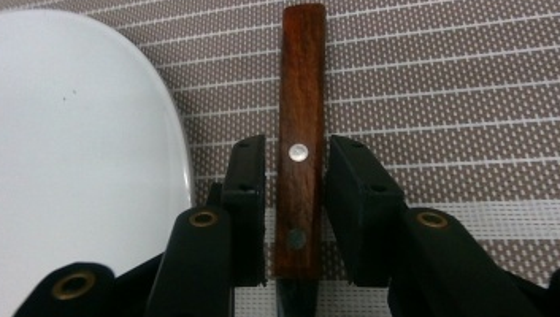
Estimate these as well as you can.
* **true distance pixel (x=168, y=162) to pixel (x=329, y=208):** 0.057 m
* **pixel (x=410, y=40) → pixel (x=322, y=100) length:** 0.043 m
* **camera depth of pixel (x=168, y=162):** 0.116 m
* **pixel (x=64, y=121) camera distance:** 0.142 m
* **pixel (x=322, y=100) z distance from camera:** 0.118 m
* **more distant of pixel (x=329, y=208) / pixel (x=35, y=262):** pixel (x=35, y=262)
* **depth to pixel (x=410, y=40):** 0.129 m
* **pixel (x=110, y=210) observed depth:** 0.125 m
